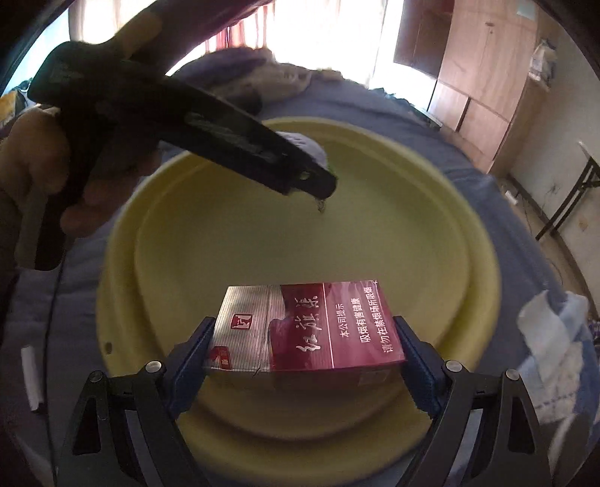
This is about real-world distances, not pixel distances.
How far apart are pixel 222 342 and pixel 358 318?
61mm

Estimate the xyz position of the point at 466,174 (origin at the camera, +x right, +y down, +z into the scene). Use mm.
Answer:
(251, -123, 287)

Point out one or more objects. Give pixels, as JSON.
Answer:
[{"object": "plush ball", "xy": [308, 144]}]

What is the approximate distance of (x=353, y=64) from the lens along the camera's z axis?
139.8 centimetres

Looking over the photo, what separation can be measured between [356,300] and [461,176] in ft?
1.005

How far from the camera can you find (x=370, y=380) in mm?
90

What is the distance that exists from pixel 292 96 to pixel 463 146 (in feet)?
5.176

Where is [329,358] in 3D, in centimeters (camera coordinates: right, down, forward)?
(0.9, 4.1, 8.5)

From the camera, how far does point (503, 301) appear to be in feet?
0.559

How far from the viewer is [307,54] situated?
1266 millimetres

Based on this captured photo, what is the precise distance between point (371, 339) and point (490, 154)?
1.745 meters

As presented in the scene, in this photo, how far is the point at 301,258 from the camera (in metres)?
0.170

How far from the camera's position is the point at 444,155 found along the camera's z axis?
31.5 centimetres

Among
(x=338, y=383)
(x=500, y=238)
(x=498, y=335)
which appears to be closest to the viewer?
(x=338, y=383)

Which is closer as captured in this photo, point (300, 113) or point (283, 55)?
point (300, 113)

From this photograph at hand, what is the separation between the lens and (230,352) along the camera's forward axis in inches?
3.43

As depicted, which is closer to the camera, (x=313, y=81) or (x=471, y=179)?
(x=471, y=179)

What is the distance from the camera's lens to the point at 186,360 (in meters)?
0.072
